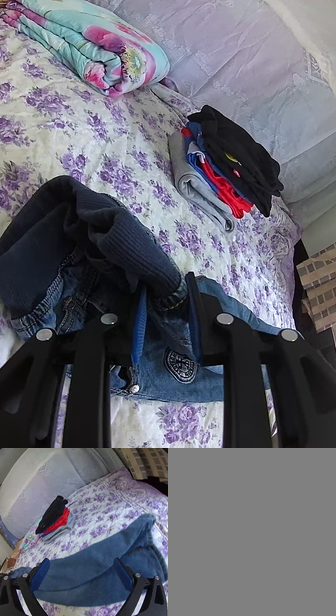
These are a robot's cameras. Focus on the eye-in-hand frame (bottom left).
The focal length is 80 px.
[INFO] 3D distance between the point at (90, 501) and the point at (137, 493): 36.9 cm
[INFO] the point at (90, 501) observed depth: 60.6 cm
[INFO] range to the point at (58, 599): 15.0 cm
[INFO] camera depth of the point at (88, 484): 66.4 cm
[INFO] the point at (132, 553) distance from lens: 14.7 cm
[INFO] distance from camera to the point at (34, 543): 63.4 cm
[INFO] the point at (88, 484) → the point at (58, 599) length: 82.1 cm
